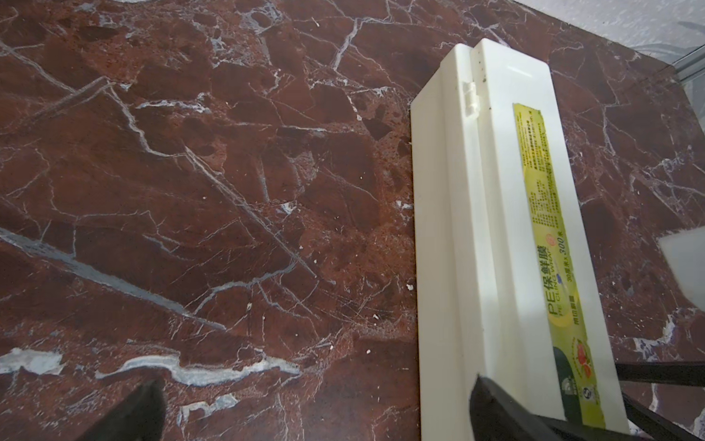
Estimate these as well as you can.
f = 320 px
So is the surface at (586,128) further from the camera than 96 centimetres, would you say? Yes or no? No
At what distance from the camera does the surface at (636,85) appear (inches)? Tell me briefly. From the lens, the surface at (636,85) is about 23.2 inches away.
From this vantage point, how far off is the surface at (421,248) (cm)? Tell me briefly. The estimated depth of the surface at (421,248) from the camera is 28.8 centimetres.
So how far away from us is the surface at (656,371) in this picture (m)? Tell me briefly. The surface at (656,371) is at a depth of 0.210 metres.
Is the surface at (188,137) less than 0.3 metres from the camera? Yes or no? Yes
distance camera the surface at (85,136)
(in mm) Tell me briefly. The estimated depth of the surface at (85,136) from the camera is 207 millimetres.
